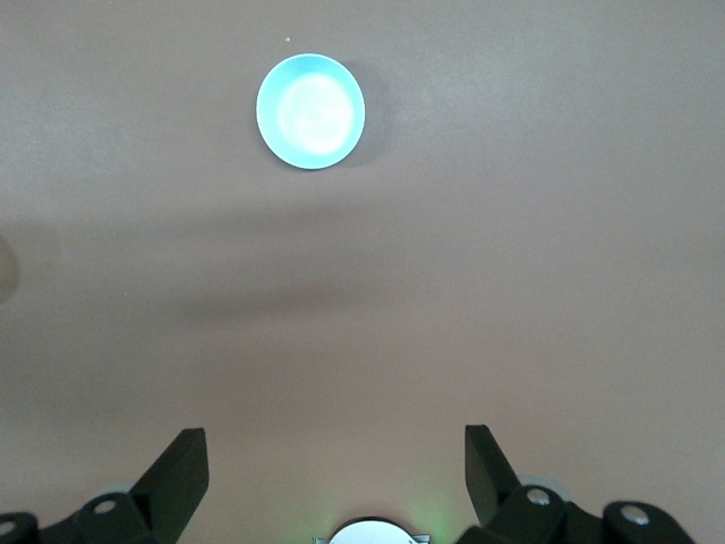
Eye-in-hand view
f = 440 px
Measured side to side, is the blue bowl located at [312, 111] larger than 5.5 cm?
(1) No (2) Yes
2
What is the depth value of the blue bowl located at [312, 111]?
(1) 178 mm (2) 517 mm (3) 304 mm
2
